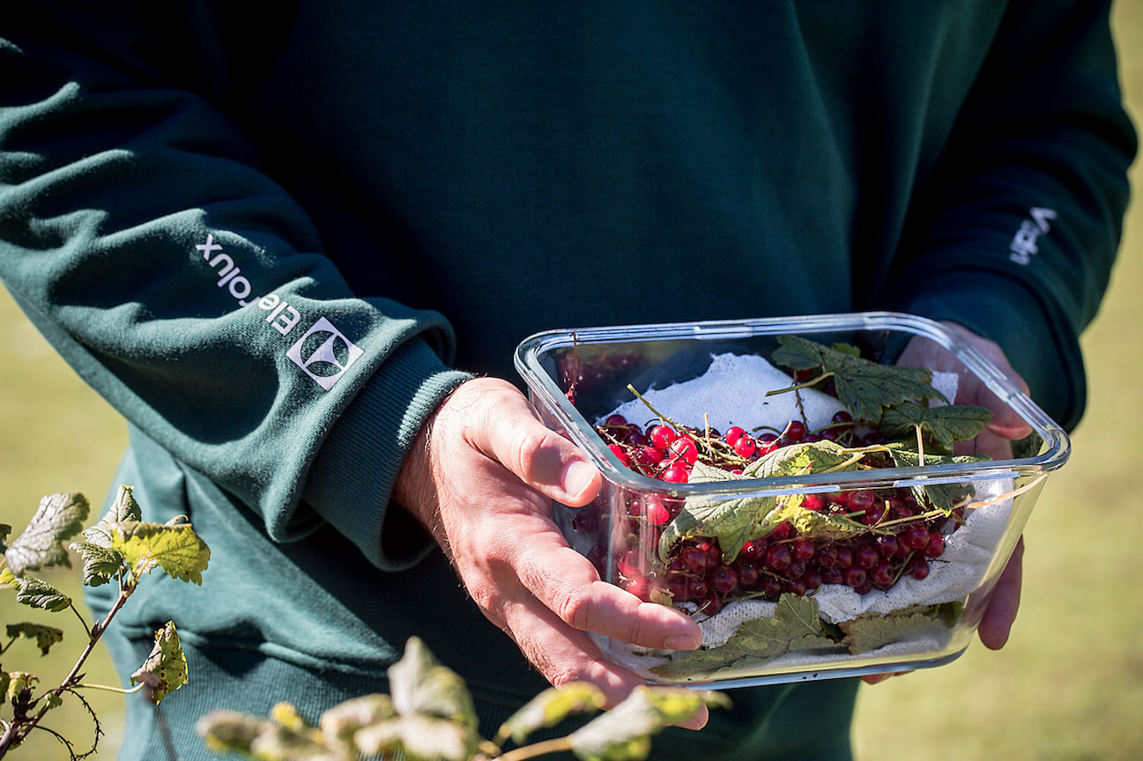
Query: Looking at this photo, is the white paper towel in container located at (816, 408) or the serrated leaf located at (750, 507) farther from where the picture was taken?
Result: white paper towel in container
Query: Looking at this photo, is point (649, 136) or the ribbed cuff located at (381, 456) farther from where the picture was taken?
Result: point (649, 136)
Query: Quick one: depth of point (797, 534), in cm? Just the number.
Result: 45.2
